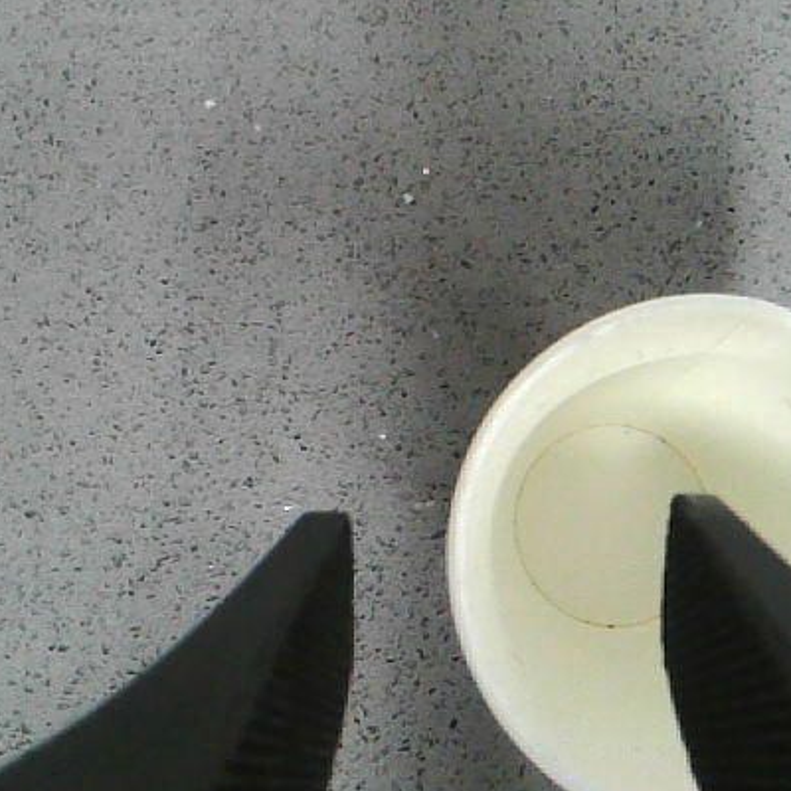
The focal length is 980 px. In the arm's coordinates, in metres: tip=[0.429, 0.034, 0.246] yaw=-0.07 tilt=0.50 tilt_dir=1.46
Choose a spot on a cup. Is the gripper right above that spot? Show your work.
Cup: at (730, 398)
Going straight down, the gripper lands at: (493, 521)
Gap right in the picture ≈ 0.052 m
Gap up in the picture ≈ 0.023 m
Picture right, in the arm's axes = (cos(yaw), sin(yaw)) = (cos(-0.07), sin(-0.07)) = (0.998, -0.070)
Picture up, in the arm's axes = (-sin(yaw), cos(yaw)) = (0.070, 0.998)
Move = gap right × picture right + gap up × picture up = 0.052 × (0.998, -0.070) + 0.023 × (0.070, 0.998) = (0.054, 0.019) m
Goal = tip + move = (0.429, 0.034) + (0.054, 0.019) = (0.483, 0.053) m
Length of the move = √(0.054² + 0.019²) = 0.057 m
Lined up (within 0.02 m)? 0.057 ≥ 0.02, so no
